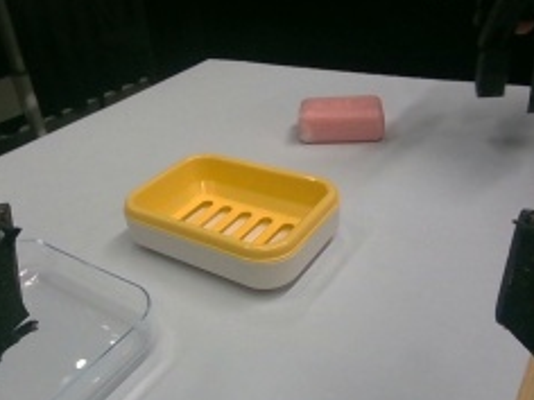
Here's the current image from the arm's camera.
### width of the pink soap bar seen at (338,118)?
For the pink soap bar seen at (338,118), the width is 40 mm.

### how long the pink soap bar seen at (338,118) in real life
The longest side of the pink soap bar seen at (338,118) is approximately 74 mm.

